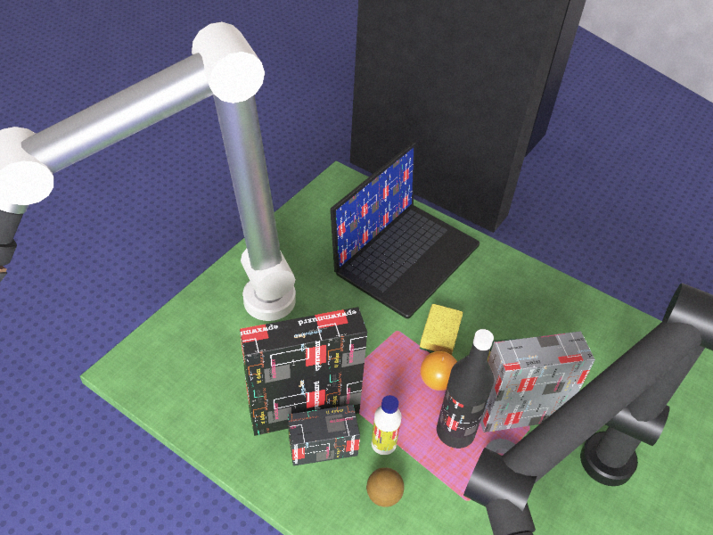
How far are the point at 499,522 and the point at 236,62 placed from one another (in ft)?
2.489

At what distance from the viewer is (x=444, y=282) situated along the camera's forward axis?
63.91 inches

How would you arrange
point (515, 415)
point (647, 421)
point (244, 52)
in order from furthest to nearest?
point (515, 415)
point (647, 421)
point (244, 52)

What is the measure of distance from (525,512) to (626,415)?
1.052ft

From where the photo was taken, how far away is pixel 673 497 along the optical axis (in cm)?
129.7

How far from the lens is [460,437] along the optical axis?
4.299 feet

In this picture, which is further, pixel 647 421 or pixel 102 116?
pixel 647 421

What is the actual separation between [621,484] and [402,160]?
82.3cm

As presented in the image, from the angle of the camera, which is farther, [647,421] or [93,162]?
[93,162]

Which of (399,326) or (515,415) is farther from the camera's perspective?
(399,326)

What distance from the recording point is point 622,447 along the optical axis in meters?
1.239

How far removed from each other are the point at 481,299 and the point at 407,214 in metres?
0.301

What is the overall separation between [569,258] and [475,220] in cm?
36.5

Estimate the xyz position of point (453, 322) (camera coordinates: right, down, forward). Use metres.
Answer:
(0.206, 0.117, 1.507)

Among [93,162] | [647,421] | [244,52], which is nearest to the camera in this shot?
[244,52]

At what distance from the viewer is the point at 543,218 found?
2.683m

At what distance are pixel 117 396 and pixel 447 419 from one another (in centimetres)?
64.2

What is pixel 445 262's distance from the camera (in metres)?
1.652

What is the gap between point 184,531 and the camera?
1.812 meters

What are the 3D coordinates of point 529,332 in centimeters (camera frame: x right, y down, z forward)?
(37.8, 14.1, 154.0)

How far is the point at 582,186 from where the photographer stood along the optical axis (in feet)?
9.247

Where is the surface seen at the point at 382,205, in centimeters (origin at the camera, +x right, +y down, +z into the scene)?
(6.2, -14.5, 165.4)

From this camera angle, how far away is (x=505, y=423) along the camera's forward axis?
1357mm
